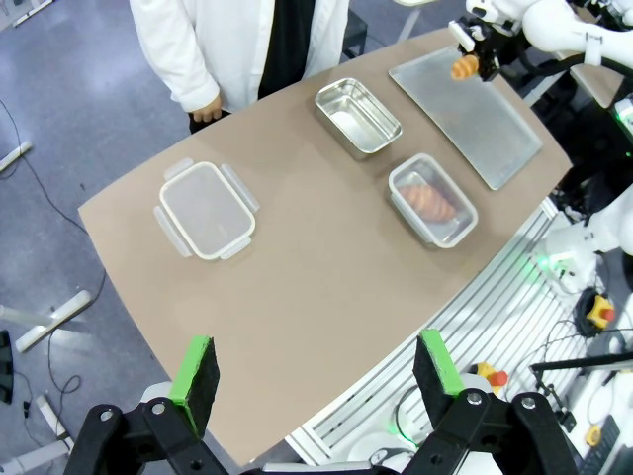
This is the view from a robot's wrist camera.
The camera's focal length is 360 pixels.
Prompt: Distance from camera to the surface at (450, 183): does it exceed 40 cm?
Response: Yep

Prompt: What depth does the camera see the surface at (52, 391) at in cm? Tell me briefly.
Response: Maybe 122.9 cm.

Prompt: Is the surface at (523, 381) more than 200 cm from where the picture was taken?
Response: Nope

